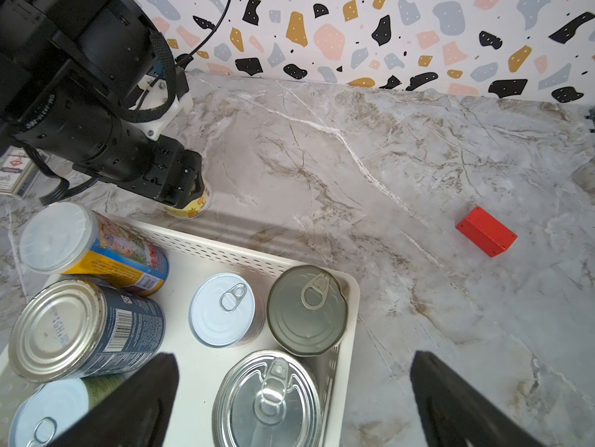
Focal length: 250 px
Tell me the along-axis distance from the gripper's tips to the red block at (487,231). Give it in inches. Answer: The gripper's remaining advance to be level with the red block at (487,231) is 9.0 inches.
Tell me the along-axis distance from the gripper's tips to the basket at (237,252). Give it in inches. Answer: The gripper's remaining advance to be level with the basket at (237,252) is 6.9 inches.
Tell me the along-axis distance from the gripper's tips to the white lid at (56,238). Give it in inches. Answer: The gripper's remaining advance to be level with the white lid at (56,238) is 5.3 inches.
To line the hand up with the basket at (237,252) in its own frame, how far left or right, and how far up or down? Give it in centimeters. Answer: To line the gripper up with the basket at (237,252) in its own frame, it should move 6.8 centimeters to the left and 6.7 centimeters down.
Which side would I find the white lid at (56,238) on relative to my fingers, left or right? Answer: From the hand's current position, the white lid at (56,238) is to the left.
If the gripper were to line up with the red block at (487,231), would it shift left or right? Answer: The lateral correction needed for the red block at (487,231) is to the right.
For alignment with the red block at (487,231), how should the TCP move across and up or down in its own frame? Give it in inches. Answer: The sideways and vertical offset from the gripper's axis to the red block at (487,231) is 9.8 inches to the right and 2.7 inches down.
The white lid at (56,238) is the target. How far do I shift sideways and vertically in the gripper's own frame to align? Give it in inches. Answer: To line the gripper up with the white lid at (56,238) in its own frame, it should move 8.8 inches to the left and 1.1 inches down.
